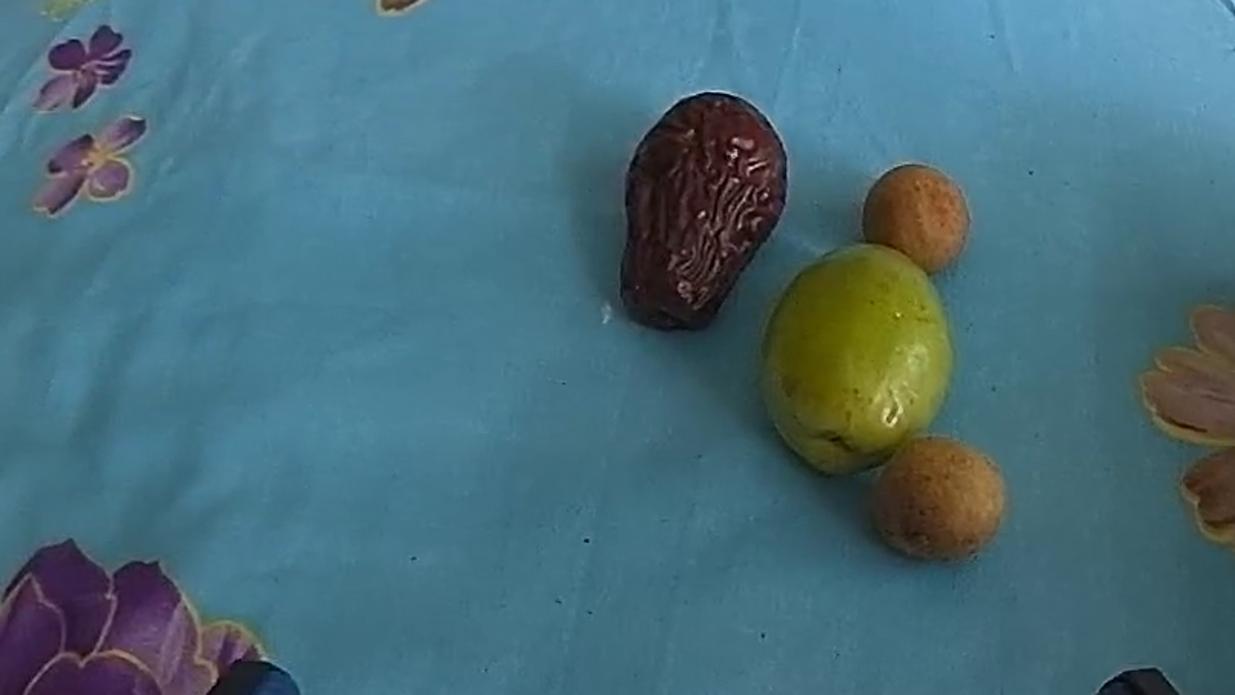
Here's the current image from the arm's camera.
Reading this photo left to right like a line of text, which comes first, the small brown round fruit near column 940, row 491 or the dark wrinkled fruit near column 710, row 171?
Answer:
the dark wrinkled fruit
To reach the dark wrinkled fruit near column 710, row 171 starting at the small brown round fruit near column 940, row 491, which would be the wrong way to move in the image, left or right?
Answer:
right
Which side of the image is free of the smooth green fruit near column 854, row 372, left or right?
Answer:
left
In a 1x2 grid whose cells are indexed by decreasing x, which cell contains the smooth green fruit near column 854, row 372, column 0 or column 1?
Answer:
column 0
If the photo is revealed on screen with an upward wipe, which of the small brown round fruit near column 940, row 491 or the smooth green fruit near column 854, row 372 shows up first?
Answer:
the small brown round fruit
